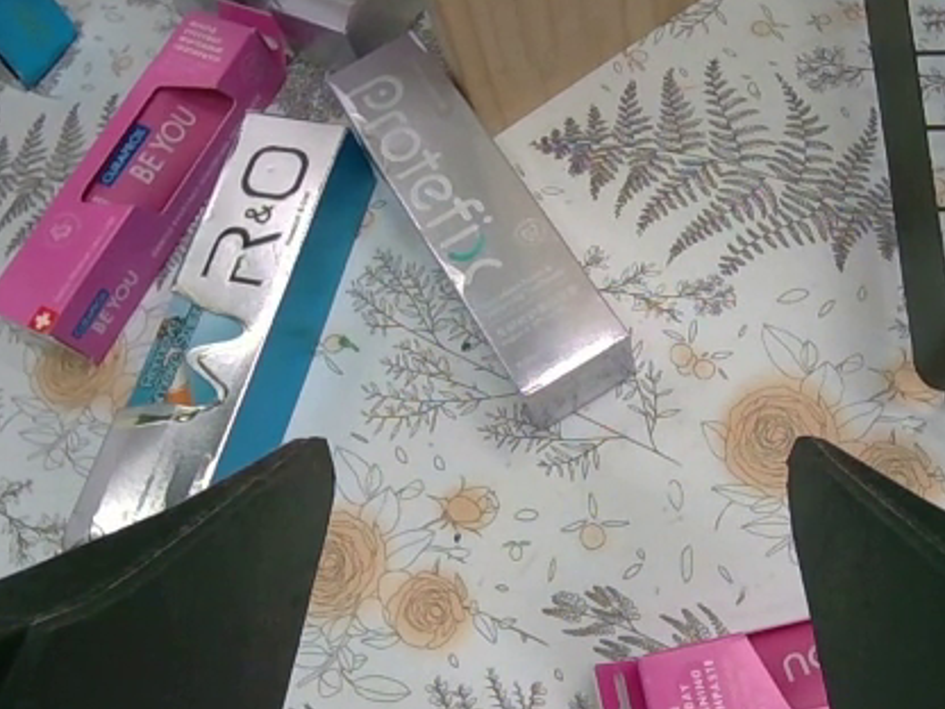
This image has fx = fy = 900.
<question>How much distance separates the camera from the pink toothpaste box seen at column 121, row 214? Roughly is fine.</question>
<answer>~362 mm.</answer>
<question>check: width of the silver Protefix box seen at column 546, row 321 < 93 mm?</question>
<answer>Yes.</answer>
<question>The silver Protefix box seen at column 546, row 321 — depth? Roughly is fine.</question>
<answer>~314 mm.</answer>
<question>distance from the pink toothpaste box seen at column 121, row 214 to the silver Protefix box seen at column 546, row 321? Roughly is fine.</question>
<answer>~186 mm.</answer>
